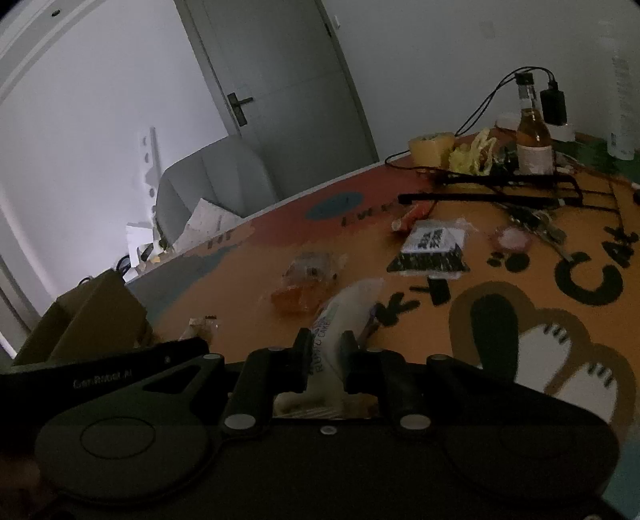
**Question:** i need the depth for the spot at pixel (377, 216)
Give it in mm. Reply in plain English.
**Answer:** The spot at pixel (377, 216) is at a depth of 375 millimeters.

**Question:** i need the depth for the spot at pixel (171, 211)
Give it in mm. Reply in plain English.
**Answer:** The spot at pixel (171, 211) is at a depth of 1003 millimeters.

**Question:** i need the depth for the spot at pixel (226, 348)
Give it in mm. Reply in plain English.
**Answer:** The spot at pixel (226, 348) is at a depth of 262 millimeters.

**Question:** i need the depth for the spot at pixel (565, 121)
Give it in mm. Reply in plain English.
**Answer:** The spot at pixel (565, 121) is at a depth of 376 millimeters.

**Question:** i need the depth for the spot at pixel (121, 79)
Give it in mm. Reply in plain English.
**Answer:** The spot at pixel (121, 79) is at a depth of 1322 millimeters.

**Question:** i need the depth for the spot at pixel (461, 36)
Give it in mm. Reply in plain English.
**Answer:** The spot at pixel (461, 36) is at a depth of 625 millimeters.

